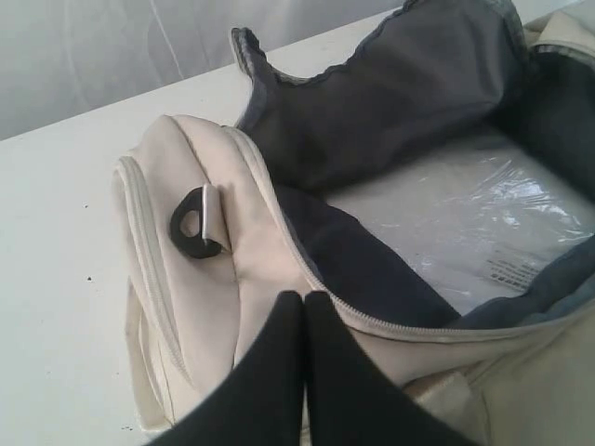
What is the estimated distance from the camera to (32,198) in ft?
1.764

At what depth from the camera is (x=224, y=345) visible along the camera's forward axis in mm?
216

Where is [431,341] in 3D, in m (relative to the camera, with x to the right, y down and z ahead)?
(0.059, 0.061, 0.202)

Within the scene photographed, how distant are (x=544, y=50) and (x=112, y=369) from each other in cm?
46.6

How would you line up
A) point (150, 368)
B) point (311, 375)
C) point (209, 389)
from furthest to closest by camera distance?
point (150, 368), point (209, 389), point (311, 375)

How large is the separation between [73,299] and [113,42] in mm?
343

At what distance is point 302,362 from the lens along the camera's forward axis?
0.301ft

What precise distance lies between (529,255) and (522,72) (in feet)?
0.544

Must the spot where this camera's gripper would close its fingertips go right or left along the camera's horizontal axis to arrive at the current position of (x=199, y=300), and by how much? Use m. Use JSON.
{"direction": "left", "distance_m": 0.051}

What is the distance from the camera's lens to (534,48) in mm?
415

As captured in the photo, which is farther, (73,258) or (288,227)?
(73,258)

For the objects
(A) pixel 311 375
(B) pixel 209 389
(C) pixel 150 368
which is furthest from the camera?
(C) pixel 150 368

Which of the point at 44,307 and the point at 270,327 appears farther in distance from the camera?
the point at 44,307

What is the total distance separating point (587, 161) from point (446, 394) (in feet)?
0.935

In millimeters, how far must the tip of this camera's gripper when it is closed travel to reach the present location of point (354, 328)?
95

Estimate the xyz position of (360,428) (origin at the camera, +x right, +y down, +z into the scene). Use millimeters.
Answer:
(9, 30, 62)

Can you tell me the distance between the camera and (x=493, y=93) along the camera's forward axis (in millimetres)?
416

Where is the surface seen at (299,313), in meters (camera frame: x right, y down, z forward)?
(0.001, 0.024, 0.100)

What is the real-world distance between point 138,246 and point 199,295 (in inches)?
1.84

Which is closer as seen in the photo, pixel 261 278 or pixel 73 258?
pixel 261 278

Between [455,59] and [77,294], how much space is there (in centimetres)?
42.6

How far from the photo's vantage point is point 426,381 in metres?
0.206

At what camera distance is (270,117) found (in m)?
0.358

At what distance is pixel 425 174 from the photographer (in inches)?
17.76

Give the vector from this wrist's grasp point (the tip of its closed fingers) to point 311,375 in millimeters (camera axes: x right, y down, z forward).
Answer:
(1, 0, -36)

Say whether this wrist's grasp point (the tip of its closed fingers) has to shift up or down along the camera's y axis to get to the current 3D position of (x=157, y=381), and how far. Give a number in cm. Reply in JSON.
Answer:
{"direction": "down", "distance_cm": 11.7}

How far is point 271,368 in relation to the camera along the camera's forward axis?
8.0 cm
